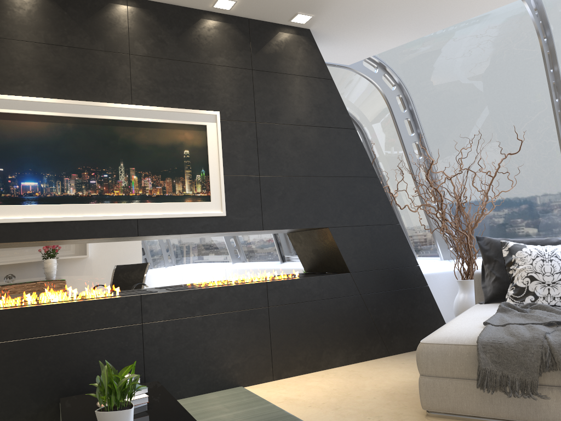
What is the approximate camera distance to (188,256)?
12.8ft

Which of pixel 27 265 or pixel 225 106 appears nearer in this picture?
pixel 27 265

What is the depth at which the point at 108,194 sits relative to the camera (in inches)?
130

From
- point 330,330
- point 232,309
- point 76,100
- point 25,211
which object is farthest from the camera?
point 330,330

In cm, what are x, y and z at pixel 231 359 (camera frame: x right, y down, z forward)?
(-36, 110, 359)

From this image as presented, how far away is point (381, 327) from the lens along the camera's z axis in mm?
4267

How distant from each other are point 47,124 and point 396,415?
282 centimetres

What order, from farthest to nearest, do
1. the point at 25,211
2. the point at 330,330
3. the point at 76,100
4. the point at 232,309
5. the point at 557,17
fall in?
the point at 557,17
the point at 330,330
the point at 232,309
the point at 76,100
the point at 25,211

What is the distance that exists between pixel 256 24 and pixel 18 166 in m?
2.14

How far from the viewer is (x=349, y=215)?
423 centimetres

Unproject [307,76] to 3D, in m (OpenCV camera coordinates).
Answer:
(0.23, -1.15, 4.19)

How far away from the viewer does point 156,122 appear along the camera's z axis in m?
3.51

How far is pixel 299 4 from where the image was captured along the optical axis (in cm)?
381

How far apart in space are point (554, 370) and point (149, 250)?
9.10ft

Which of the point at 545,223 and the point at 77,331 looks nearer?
the point at 77,331

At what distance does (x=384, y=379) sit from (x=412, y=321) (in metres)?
1.01

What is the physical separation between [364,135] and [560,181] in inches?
83.5

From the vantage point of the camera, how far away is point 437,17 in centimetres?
421

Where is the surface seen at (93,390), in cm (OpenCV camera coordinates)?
(-120, 116, 314)

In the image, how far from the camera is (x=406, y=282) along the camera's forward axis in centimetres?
445

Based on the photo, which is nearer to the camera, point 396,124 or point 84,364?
point 84,364

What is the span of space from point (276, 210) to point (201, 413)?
1.60 meters

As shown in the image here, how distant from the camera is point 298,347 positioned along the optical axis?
386cm
